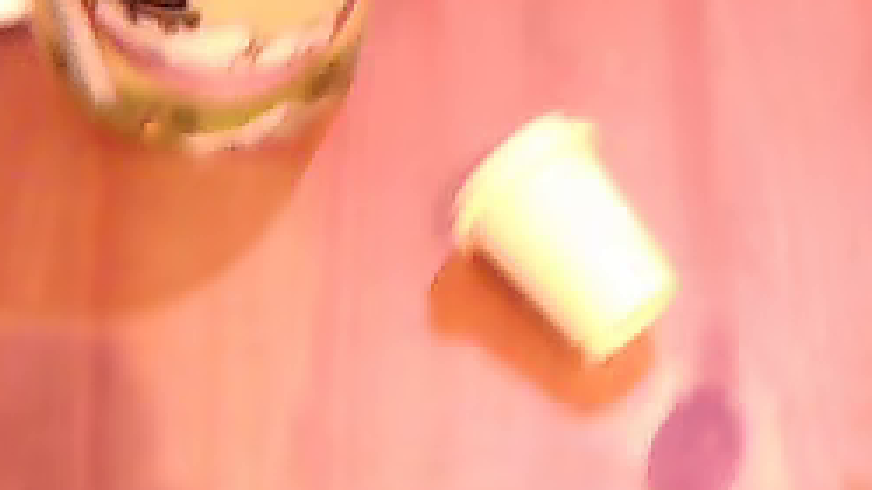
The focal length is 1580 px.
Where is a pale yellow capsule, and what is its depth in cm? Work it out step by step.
Pixel: (565, 239)
Opposite edges: (492, 152), (657, 318)
Apparent size = √((657 − 492)² + (318 − 152)²) = 234 px
True size ≈ 4.8 cm
Depth = focal length × true size / apparent size = 1580 × 4.8 / 234 = 32.4 cm
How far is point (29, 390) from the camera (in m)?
0.31
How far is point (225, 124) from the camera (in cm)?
33.8
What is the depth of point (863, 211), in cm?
36.9
